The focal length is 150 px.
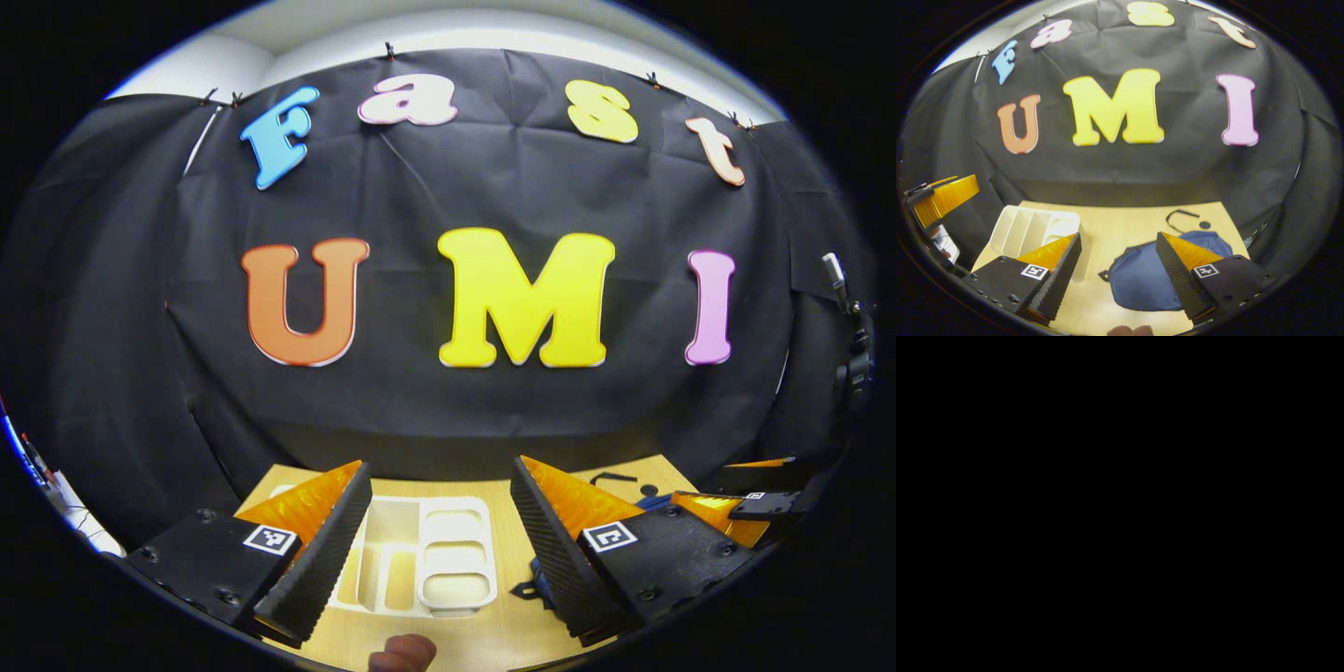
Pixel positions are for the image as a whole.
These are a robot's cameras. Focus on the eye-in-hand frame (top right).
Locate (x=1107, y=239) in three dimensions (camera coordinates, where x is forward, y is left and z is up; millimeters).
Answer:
(534, 49, -323)

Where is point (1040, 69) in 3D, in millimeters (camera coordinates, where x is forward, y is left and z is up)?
(433, 338, 483)

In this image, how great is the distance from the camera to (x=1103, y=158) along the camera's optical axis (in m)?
0.588

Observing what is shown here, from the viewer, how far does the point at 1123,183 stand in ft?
2.022

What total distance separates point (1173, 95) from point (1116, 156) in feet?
1.102

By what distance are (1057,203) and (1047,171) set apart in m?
0.233

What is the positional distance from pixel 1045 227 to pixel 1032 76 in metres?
0.707

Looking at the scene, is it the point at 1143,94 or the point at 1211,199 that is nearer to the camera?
the point at 1143,94

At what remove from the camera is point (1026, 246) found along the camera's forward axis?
0.349 meters

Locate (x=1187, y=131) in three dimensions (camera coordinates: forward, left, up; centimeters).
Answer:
(47.3, -23.5, 14.8)

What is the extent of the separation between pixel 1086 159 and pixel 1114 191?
0.202 meters

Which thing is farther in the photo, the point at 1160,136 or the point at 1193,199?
the point at 1193,199

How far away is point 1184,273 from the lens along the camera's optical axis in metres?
0.068

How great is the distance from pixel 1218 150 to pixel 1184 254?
52.0cm

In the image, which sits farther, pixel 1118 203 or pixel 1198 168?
pixel 1118 203

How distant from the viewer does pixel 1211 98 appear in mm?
398

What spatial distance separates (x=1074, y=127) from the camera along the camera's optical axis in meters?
0.551

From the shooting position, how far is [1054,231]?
385 mm

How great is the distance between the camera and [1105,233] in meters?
0.566

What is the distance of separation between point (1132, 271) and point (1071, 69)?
825mm

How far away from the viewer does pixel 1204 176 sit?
1.773ft
